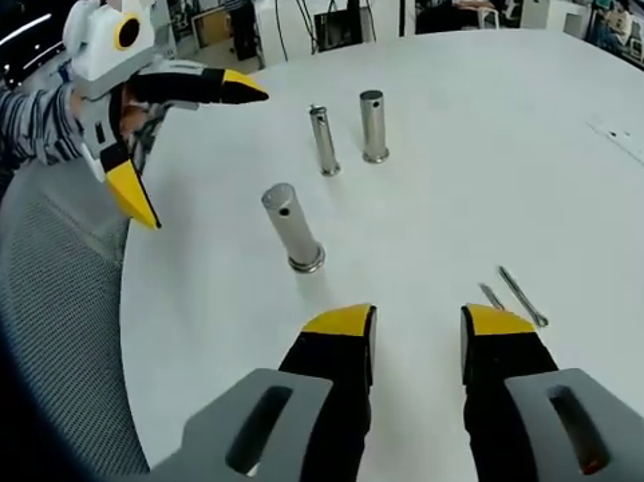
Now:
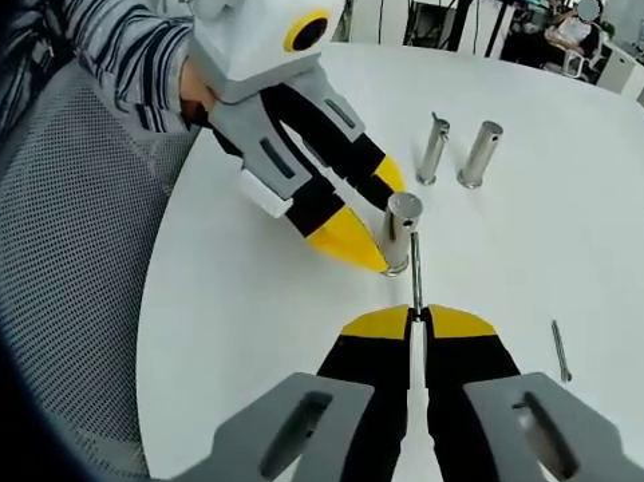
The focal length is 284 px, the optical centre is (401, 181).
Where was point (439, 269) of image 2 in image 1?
[358, 249]
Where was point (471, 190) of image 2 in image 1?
[380, 164]
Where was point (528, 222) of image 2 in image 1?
[446, 174]
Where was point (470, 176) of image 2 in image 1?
[372, 150]
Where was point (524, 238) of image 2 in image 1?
[444, 191]
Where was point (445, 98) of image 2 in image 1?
[343, 90]
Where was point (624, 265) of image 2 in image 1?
[575, 182]
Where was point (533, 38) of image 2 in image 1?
[441, 9]
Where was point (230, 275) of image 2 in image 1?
[178, 314]
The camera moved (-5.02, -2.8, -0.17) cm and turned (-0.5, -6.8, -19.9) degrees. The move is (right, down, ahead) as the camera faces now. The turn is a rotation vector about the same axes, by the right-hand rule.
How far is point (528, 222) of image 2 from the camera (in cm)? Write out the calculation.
In image 1: (446, 174)
Lens distortion: too large to triangulate
Depth by eye ~ 24.6 cm
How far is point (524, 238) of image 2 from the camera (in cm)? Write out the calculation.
In image 1: (444, 191)
Lens distortion: too large to triangulate
Depth by eye ~ 23.1 cm
